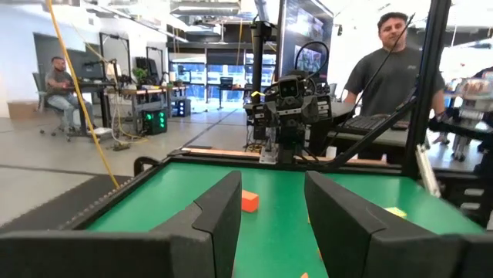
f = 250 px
Query: Where is the red block near 249,197 relative to my fingertips, in my own frame? In centimeters, please. Format: JSON Use signs: + is left and down and forward.
Result: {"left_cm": 1.0, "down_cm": 23.0, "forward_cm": 35.1}
